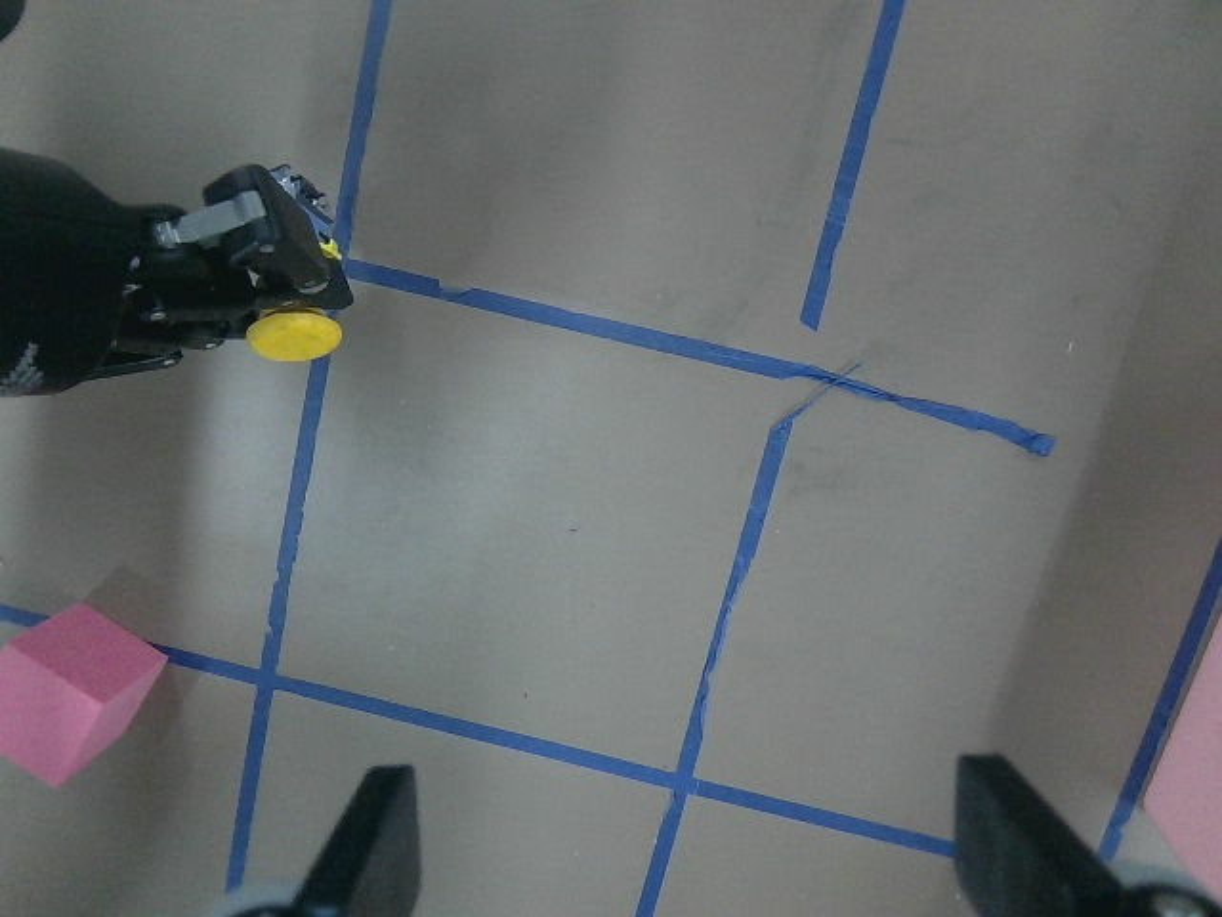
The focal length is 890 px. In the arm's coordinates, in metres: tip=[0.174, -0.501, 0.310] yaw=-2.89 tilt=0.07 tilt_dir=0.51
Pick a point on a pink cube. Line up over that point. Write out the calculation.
Pink cube: pixel (79, 677)
Spot straight below the gripper: (679, 498)
Error right in the picture ~ -0.314 m
Error up in the picture ~ -0.084 m
Picture right, in the arm's axes = (cos(yaw), sin(yaw)) = (cos(-2.89), sin(-2.89)) = (-0.969, -0.249)
Picture up, in the arm's axes = (-sin(yaw), cos(yaw)) = (0.249, -0.969)
Move = error right * picture right + error up * picture up = -0.314 * (-0.969, -0.249) + (-0.084) * (0.249, -0.969) = (0.283, 0.160) m
Target = tip + move = (0.174, -0.501) + (0.283, 0.160) = (0.457, -0.341) m
Length of the move = sqrt(0.283**2 + 0.160**2) = 0.325 m
Lined up before moving (within 0.02 m)? 0.325 >= 0.02, so no
